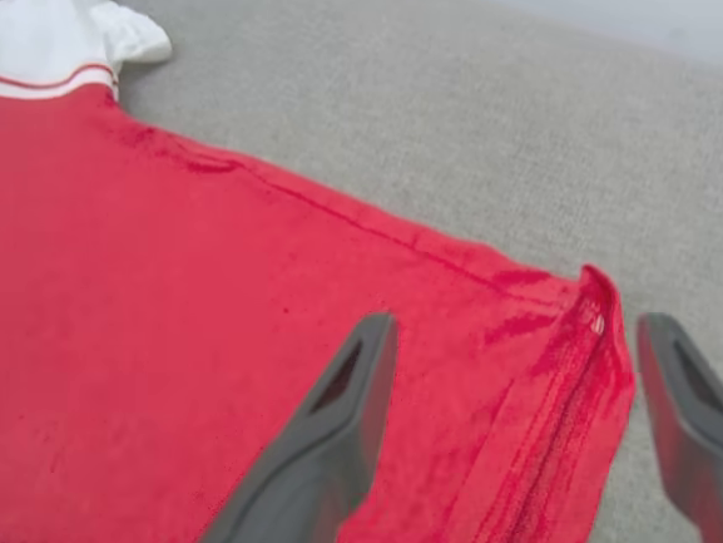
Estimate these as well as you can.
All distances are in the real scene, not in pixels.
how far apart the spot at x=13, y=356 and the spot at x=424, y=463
6.3 inches.

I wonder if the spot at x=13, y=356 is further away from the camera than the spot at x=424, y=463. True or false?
True.

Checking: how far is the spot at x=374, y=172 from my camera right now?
11.7 inches.

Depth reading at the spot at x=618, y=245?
10.0 inches.

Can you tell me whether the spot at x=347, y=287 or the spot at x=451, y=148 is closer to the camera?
The spot at x=347, y=287.

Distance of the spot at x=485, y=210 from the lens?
10.8 inches.

